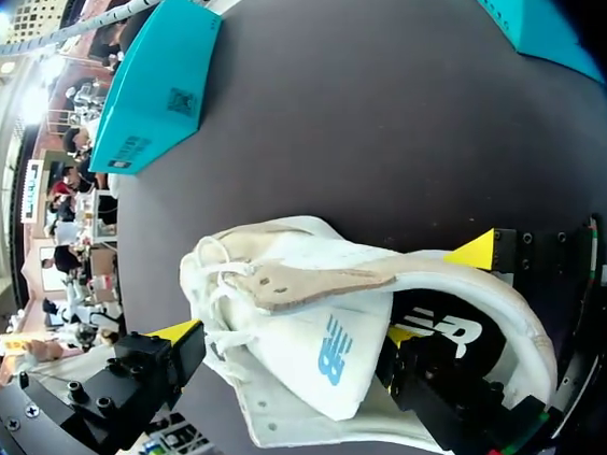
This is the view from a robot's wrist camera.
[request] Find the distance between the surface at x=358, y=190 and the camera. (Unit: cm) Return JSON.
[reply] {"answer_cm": 17.0}
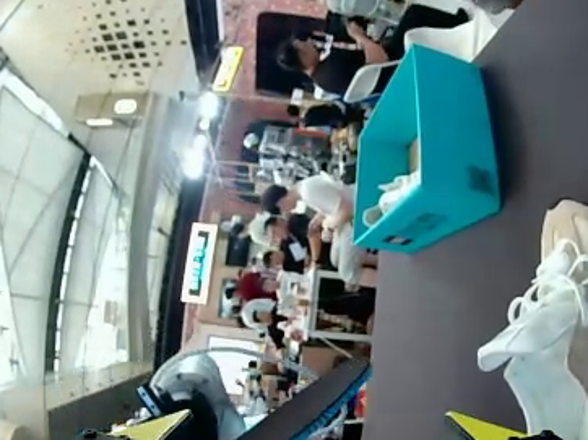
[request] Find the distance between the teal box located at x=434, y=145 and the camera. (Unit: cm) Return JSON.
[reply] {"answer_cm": 46.1}
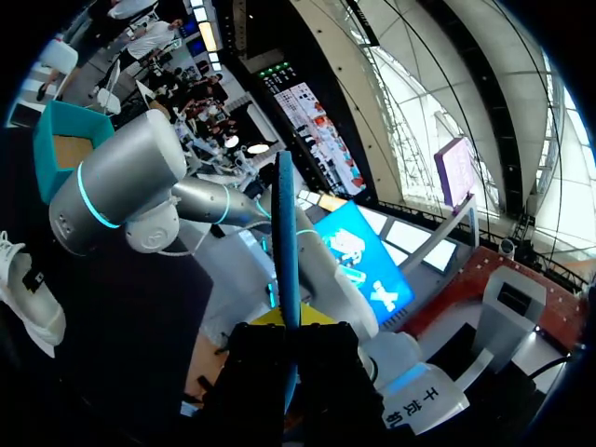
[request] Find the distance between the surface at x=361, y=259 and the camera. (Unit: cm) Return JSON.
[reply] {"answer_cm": 154.3}
